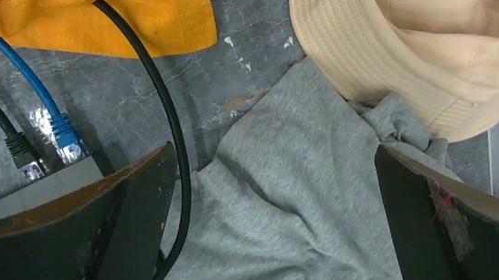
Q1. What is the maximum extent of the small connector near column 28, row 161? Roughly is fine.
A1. 3 centimeters

